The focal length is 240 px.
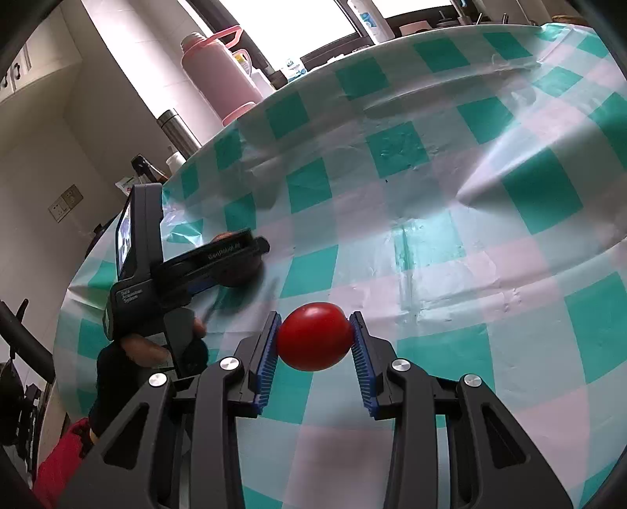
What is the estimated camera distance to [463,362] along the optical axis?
0.102m

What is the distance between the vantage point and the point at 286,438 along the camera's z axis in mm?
120

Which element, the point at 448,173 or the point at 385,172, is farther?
the point at 385,172

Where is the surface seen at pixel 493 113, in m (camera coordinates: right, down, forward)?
(0.185, -0.151, 0.163)

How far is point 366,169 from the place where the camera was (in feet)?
0.791

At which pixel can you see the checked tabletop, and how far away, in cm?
(489, 219), 15.3 cm

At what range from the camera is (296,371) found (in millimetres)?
157

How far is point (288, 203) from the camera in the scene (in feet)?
0.962

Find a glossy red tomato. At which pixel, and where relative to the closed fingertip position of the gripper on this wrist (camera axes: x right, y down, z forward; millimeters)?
(314, 336), offset (-1, -4, -30)

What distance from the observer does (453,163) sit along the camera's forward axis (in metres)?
0.190

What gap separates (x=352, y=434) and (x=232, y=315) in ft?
0.600

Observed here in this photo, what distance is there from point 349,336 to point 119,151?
99.7cm

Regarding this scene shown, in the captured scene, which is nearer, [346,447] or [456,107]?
[346,447]

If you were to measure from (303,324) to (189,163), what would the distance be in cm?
40.9

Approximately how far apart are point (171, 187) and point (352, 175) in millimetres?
382

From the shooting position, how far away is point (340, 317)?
0.107 metres

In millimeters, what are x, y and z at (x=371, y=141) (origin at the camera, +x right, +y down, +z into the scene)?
(62, -130, 238)

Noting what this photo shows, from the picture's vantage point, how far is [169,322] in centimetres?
14.0

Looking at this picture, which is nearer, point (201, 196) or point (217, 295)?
point (217, 295)
